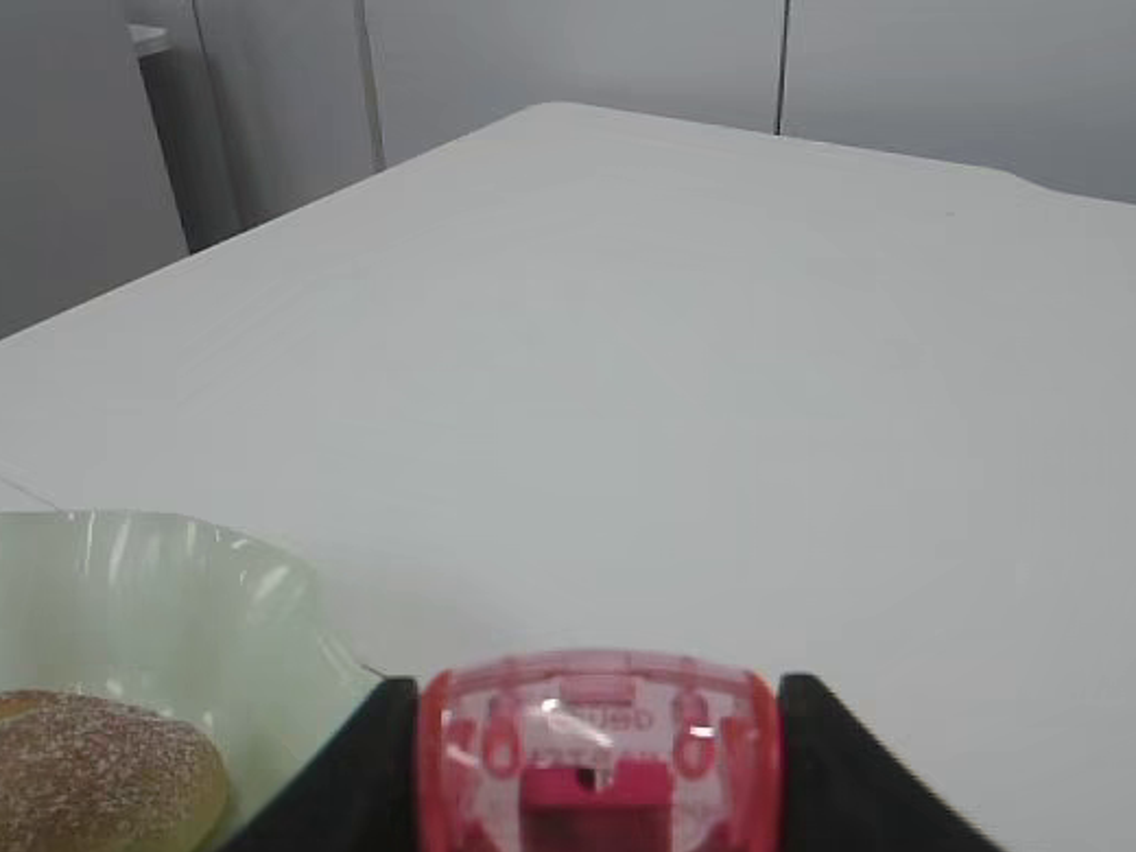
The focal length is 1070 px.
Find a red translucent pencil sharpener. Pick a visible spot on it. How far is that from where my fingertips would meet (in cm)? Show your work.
Where the fingertips would meet: at (589, 706), depth ≈ 12.1 cm
Red translucent pencil sharpener: at (597, 842), depth ≈ 10.2 cm
Forward = object depth - fingertip depth = 10.2 - 12.1 = -1.9 cm
Right of the fingertips ≈ 0.1 cm
Down from the fingertips ≈ 0.9 cm
Total distance = √(forward² + right² + down²) = √((-1.9)² + 0.1² + 0.9²) = 2.1 cm
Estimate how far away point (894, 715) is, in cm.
35.4
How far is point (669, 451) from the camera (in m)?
0.49
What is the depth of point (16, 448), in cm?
52.1
